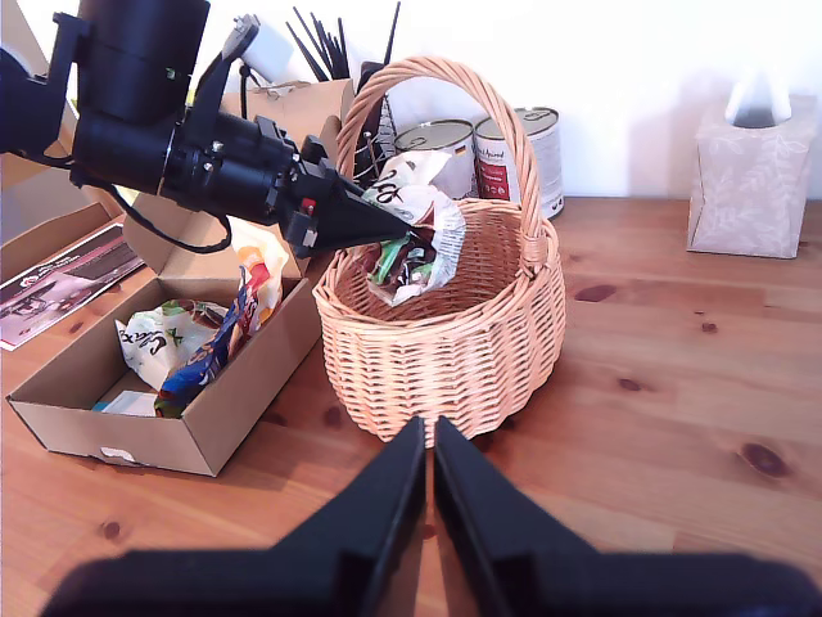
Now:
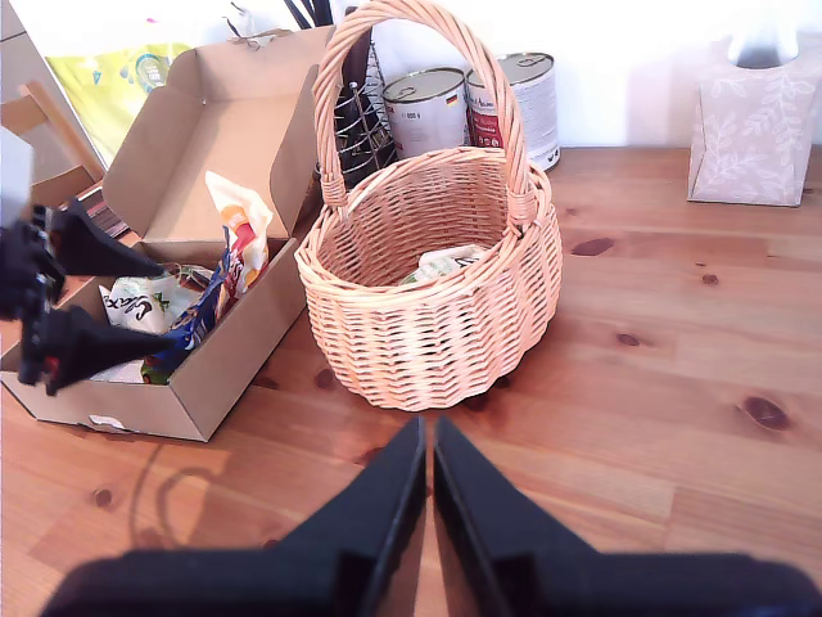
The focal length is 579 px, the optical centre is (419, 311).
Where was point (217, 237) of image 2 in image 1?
[232, 275]
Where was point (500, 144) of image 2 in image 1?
[506, 194]
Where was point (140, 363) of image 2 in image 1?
[154, 397]
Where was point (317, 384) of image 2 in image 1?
[326, 422]
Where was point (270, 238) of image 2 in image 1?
[284, 278]
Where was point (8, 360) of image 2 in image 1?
[24, 391]
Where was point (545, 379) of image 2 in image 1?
[549, 422]
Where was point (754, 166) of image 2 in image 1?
[751, 220]
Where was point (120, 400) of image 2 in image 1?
[131, 433]
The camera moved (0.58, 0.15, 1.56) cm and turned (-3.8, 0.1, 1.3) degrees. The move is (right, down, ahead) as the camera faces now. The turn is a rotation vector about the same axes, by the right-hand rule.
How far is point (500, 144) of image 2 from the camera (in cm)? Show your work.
Same point in image 1: (506, 194)
Lens distortion: small
Without the rotation = (506, 194) rotated by (3.8, -0.1, -1.3) degrees = (503, 151)
Disparity in y = 151 - 144 = 7 px, too small to triangulate
Depth ≈ 68.7 cm
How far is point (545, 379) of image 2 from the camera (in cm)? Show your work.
Same point in image 1: (549, 422)
Lens distortion: small
Without the rotation = (549, 422) rotated by (3.8, -0.1, -1.3) degrees = (549, 380)
Disparity in x = 549 - 545 = 4 px, too small to triangulate
Depth ≈ 44.6 cm
